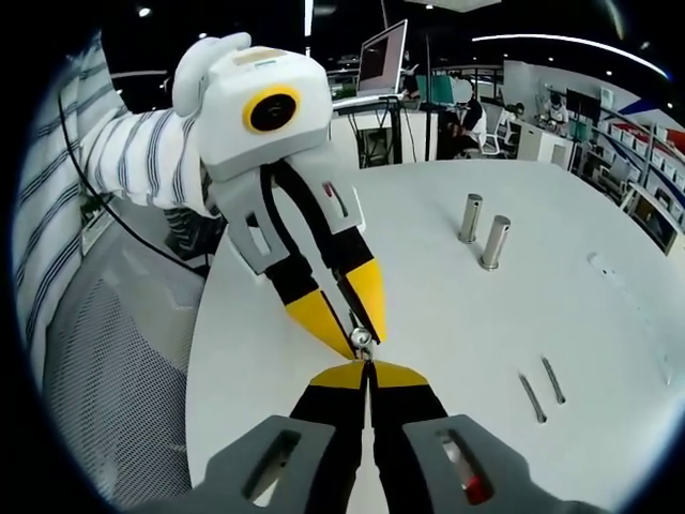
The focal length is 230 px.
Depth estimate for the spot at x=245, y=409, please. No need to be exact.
14 cm.
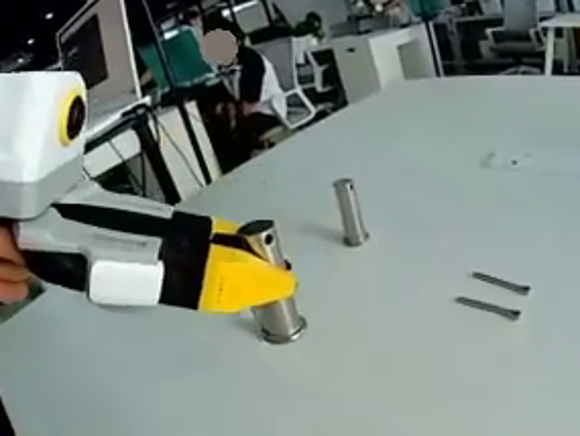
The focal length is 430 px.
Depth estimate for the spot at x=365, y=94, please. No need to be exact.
355 cm.
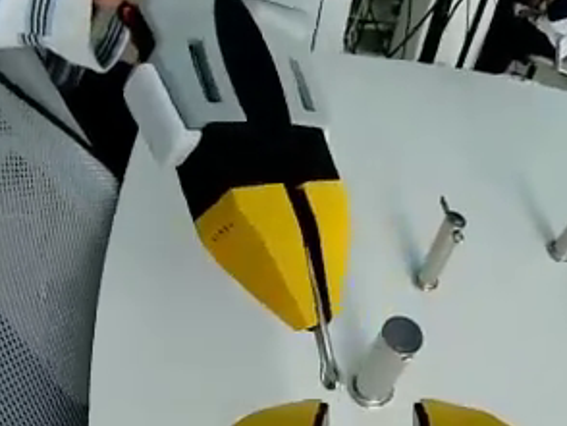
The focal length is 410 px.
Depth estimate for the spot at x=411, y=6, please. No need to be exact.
202 cm.
